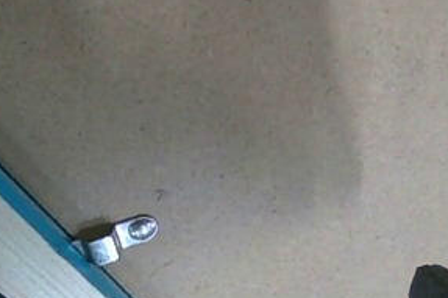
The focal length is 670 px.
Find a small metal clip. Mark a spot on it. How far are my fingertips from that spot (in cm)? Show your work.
Where the fingertips would meet: pixel (219, 273), depth ≈ 14.9 cm
Small metal clip: pixel (131, 231), depth ≈ 15.6 cm
Ahead = object depth − fingertip depth = 15.6 − 14.9 = 0.7 cm
Right of the fingertips ≈ -2.0 cm
Down from the fingertips ≈ -0.9 cm
Distance = √(ahead² + right² + down²) = √(0.7² + (-2.0)² + (-0.9)²) = 2.3 cm
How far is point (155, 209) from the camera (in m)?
0.15
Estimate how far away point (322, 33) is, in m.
0.14
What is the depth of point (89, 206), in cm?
14.6
